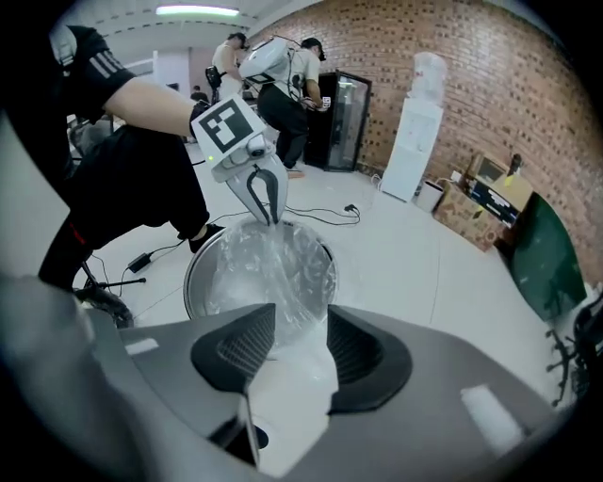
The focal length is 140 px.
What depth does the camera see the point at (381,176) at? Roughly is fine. 59 in
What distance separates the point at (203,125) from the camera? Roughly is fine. 5 in
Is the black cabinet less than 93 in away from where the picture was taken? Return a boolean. true
